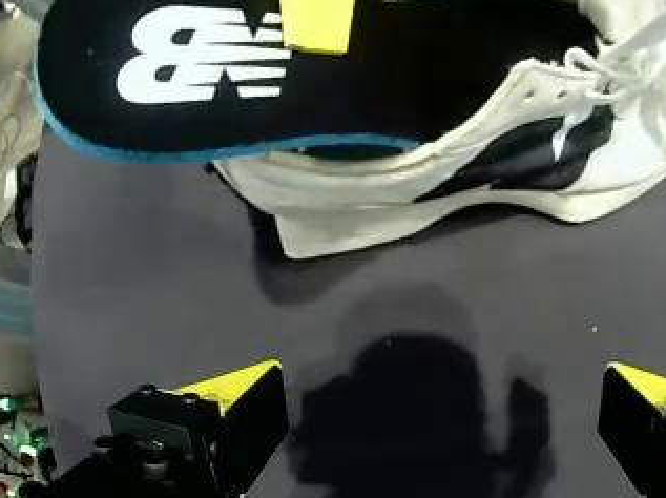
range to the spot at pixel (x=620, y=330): 200 millimeters
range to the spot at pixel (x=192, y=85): 97 millimeters
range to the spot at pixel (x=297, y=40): 113 millimeters
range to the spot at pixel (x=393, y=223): 216 millimeters
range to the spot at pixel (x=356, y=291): 232 millimeters
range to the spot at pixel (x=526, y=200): 204 millimeters
